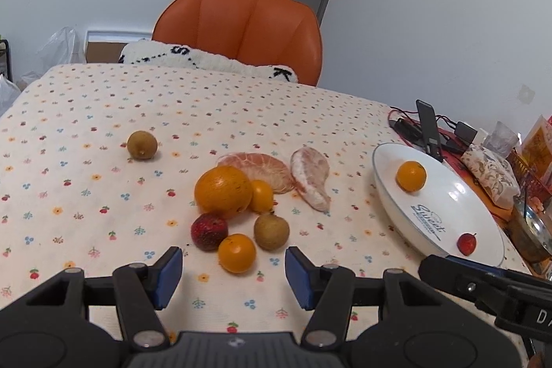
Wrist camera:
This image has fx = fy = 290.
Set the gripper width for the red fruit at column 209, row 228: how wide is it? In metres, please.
0.023 metres
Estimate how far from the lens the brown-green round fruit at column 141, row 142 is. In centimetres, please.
24.9 centimetres
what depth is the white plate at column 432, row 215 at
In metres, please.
0.296 metres
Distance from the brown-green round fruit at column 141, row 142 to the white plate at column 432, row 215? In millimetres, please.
333 millimetres
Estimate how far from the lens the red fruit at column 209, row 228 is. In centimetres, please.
19.4 centimetres
